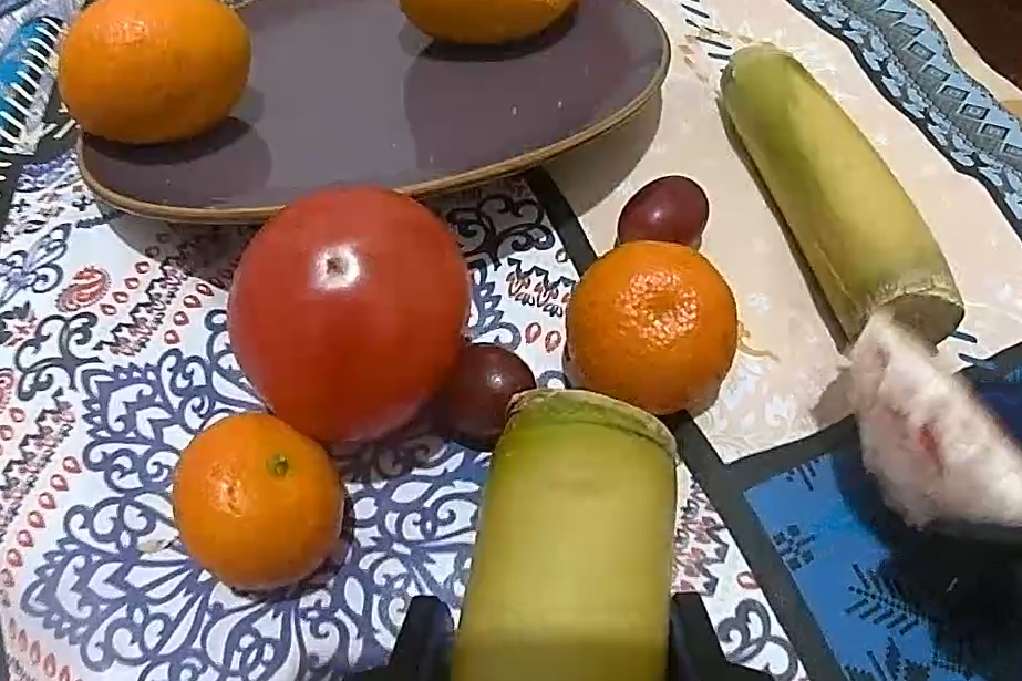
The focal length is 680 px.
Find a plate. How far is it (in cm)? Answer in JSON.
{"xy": [351, 99], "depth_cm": 19.3}
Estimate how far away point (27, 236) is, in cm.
15.2
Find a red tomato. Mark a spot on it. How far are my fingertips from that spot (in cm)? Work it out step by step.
Where the fingertips would meet: pixel (560, 618), depth ≈ 13.1 cm
Red tomato: pixel (351, 293), depth ≈ 10.7 cm
Forward = object depth − fingertip depth = 10.7 − 13.1 = -2.4 cm
Right of the fingertips ≈ -3.4 cm
Down from the fingertips ≈ -5.9 cm
Distance = √(forward² + right² + down²) = √((-2.4)² + (-3.4)² + (-5.9)²) = 7.2 cm
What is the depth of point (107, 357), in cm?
14.0
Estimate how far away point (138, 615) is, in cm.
11.6
